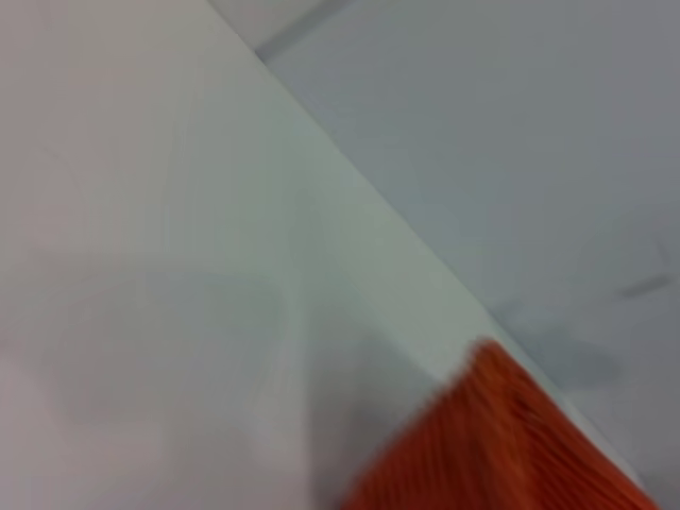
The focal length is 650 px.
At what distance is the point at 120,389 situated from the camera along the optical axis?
0.214 meters

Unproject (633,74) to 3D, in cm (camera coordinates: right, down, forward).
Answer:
(19.2, -11.7, 41.8)

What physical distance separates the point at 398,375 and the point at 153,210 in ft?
0.645

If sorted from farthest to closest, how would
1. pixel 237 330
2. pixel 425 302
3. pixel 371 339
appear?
pixel 425 302 → pixel 371 339 → pixel 237 330

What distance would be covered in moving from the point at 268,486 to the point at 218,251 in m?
0.104

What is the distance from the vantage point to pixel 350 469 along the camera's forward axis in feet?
1.010

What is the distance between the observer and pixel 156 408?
0.735 feet

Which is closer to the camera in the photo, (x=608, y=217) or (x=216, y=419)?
(x=216, y=419)

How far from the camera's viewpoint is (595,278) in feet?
1.925

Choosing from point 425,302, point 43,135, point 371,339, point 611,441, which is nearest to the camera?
point 43,135

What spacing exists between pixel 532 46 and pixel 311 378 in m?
0.253

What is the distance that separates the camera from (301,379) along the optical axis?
0.307m

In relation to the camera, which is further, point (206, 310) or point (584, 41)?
point (584, 41)

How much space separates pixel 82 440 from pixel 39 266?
0.057 meters

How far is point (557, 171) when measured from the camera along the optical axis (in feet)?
1.608

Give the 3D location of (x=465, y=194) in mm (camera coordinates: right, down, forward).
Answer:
(104, -50, 509)

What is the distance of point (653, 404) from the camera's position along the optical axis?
0.751 metres

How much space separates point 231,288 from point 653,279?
17.54 inches

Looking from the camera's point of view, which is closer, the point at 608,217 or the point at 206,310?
the point at 206,310

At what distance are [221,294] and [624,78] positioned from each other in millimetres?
305

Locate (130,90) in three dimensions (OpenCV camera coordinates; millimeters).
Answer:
(-90, -74, 290)

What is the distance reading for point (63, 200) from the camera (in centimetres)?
22.9

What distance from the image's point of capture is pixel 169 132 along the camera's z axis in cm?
30.3
